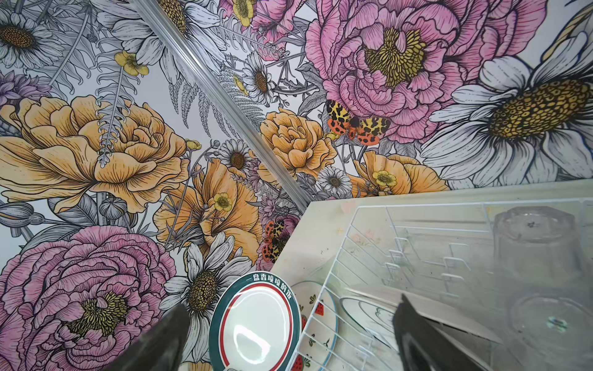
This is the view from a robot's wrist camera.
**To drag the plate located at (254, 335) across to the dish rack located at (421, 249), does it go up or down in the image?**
up

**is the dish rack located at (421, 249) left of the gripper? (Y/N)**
N.

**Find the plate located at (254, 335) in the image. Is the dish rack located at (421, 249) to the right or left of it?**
right

